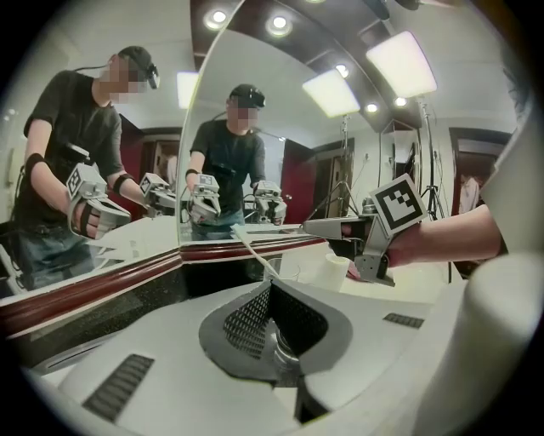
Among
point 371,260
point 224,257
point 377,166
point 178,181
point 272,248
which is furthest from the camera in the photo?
point 377,166

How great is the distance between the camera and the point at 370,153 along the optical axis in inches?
50.23

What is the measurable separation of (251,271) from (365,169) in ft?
5.86

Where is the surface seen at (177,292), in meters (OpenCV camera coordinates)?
(-0.183, 0.153, 0.200)

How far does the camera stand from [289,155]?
181.7 centimetres

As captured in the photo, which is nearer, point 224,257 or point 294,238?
point 224,257

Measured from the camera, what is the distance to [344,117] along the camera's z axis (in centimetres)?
84.9

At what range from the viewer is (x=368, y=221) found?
6.68 inches

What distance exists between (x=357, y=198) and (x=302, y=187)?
84.6cm

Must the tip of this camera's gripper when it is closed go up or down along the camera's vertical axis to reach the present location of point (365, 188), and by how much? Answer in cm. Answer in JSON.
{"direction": "up", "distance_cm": 38.6}

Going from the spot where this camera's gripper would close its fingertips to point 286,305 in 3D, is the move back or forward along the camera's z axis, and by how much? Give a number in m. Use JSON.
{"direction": "back", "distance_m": 0.031}

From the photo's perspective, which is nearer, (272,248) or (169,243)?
(169,243)

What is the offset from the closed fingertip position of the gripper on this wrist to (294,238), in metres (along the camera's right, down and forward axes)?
(0.061, 0.009, 0.237)

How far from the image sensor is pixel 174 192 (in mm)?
190

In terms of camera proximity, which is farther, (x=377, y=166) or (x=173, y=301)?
(x=377, y=166)

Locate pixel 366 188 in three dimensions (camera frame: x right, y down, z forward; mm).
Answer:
(1197, -330, 1344)

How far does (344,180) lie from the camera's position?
3.043 feet

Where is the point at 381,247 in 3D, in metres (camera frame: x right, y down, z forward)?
(0.161, 0.046, 0.148)

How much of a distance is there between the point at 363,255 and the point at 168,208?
0.33m

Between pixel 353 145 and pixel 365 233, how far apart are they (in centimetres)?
193.0

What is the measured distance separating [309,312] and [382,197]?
0.587 feet

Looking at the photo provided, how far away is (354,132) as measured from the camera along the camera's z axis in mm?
1424

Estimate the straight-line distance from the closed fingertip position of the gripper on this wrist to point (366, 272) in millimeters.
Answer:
165

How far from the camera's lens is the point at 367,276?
16.7 centimetres

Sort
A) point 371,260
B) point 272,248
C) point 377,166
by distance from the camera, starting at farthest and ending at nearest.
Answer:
1. point 377,166
2. point 272,248
3. point 371,260

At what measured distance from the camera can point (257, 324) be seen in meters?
0.07

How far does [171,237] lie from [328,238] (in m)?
0.27
